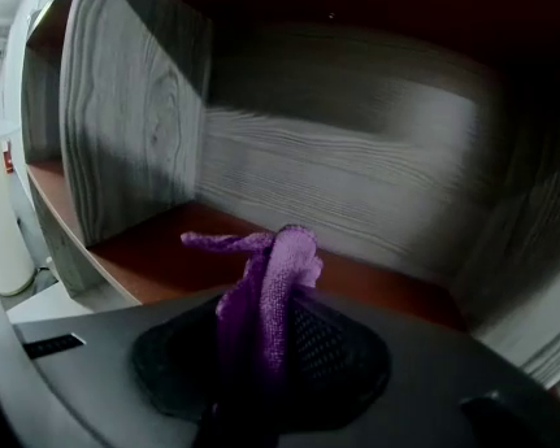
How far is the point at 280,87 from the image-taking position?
14.8 cm

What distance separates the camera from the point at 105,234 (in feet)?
0.41

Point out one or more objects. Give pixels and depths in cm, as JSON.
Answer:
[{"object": "shelf", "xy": [367, 177], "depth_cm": 15.8}]

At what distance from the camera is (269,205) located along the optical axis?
0.20m

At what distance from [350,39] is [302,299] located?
0.19m

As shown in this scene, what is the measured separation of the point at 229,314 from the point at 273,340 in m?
0.02

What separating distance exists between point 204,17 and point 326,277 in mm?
262

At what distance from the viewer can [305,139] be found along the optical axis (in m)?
0.16

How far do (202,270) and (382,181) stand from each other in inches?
6.29

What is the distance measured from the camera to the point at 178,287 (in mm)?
118

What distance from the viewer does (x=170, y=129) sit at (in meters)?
0.15

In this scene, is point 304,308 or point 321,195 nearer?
point 304,308

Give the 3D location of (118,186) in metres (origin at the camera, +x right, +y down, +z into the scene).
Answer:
(-0.125, -0.025, 0.123)

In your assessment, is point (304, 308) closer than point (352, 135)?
Yes

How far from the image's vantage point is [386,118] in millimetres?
133

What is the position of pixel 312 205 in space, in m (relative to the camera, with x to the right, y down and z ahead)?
(0.031, -0.017, 0.184)

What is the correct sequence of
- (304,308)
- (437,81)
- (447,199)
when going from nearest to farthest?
(304,308) → (437,81) → (447,199)

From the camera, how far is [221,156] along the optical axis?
19.6 cm
